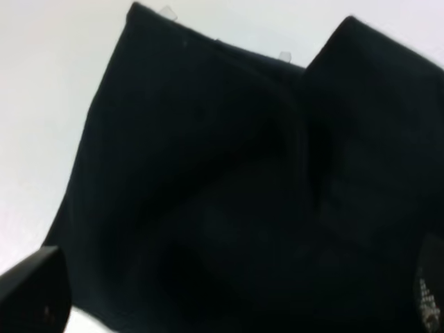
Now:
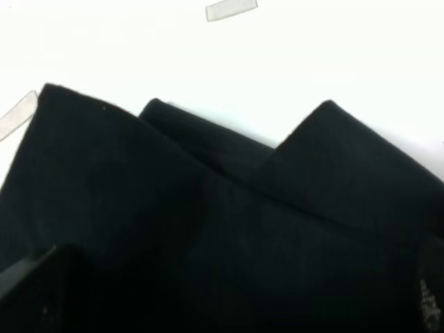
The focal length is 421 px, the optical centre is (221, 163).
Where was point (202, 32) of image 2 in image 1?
out of view
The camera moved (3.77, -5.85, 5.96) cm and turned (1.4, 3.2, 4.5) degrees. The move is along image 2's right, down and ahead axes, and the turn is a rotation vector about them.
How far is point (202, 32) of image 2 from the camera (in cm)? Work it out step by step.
Match in image 1: out of view, so can't triangulate
Depth ≈ 22.9 cm
